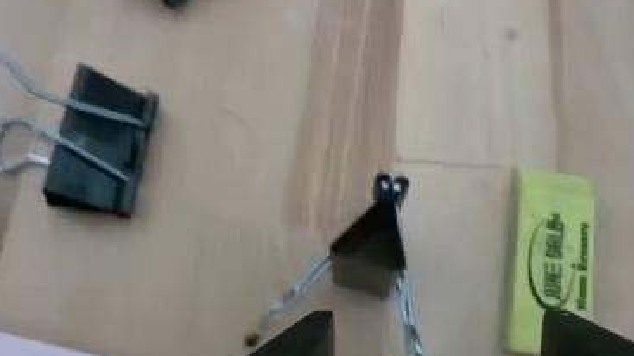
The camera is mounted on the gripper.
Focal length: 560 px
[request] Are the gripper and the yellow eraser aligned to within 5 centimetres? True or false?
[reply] true
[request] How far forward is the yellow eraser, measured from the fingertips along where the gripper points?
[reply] The yellow eraser: 3.7 centimetres.
